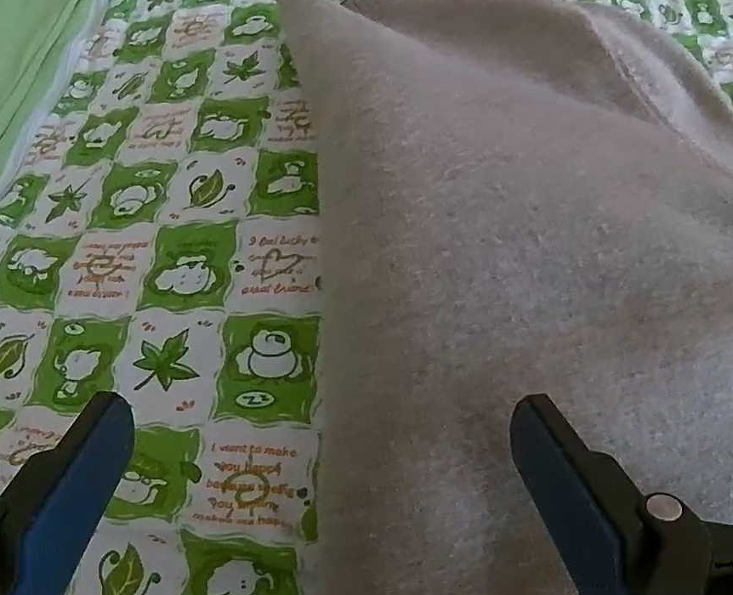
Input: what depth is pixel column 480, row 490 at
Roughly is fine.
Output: 13 centimeters
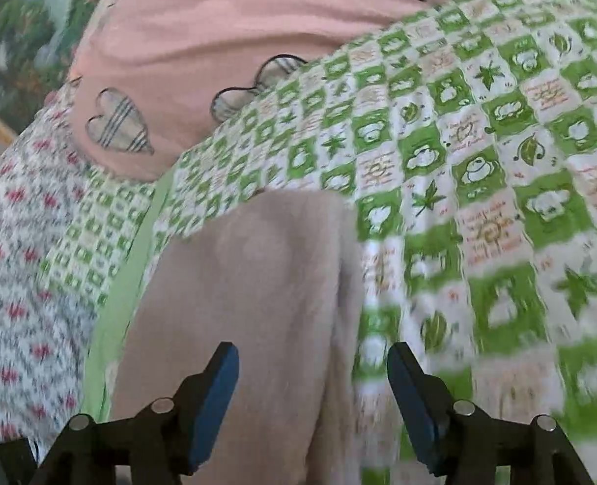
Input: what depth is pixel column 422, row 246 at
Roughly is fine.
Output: 18 centimeters
